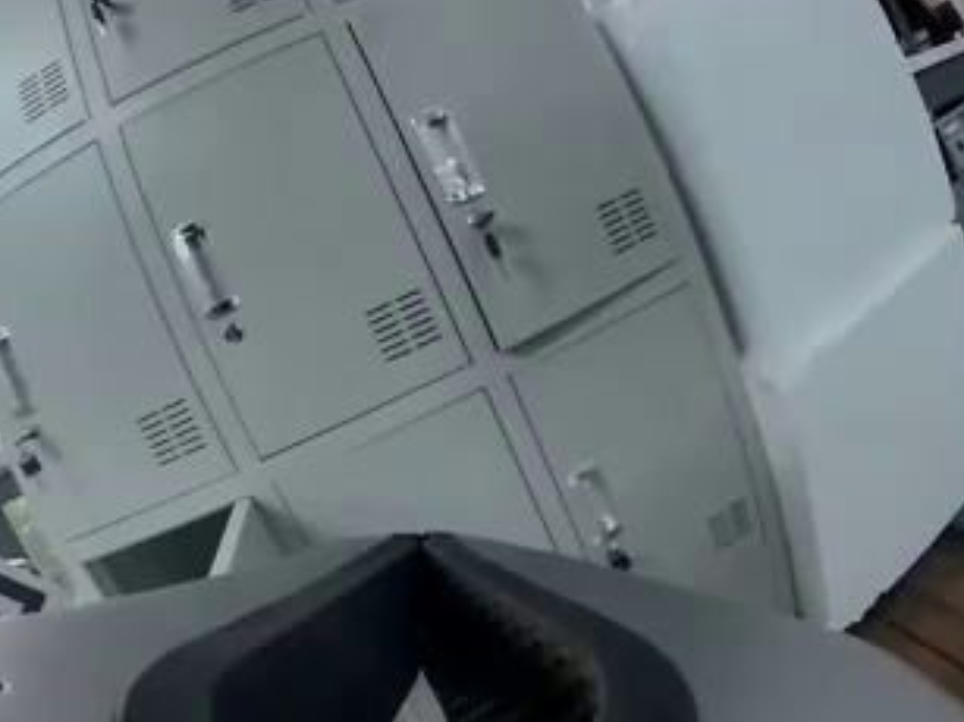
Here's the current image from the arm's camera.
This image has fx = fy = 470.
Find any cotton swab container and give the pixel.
cotton swab container not visible
Please check if the lockers at <350, 249>'s width goes beyond 40 cm. Answer yes or no.
no
